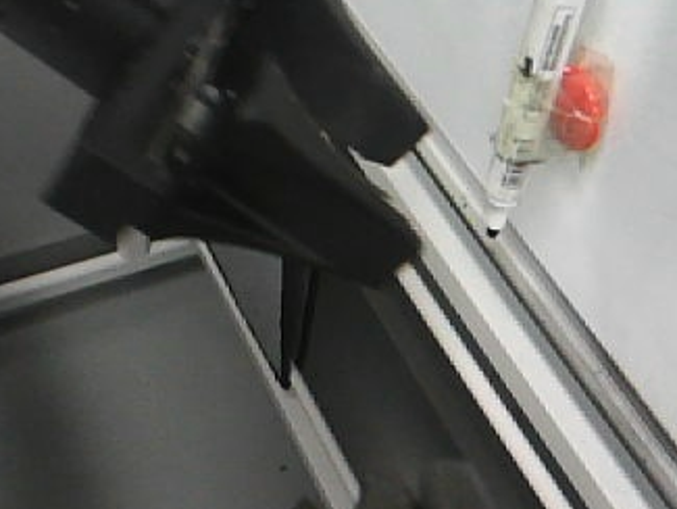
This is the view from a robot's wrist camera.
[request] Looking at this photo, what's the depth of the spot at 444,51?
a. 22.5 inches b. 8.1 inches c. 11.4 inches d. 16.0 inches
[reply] d
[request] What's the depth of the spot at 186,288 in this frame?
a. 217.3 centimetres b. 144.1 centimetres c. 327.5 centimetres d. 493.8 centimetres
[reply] b
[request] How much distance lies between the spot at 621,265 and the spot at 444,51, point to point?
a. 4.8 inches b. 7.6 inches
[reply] a
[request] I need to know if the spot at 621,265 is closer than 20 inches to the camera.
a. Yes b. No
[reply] a
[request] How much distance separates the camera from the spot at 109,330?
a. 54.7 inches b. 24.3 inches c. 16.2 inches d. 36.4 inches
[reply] a
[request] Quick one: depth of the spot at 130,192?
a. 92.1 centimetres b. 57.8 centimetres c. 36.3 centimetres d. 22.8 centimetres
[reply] d
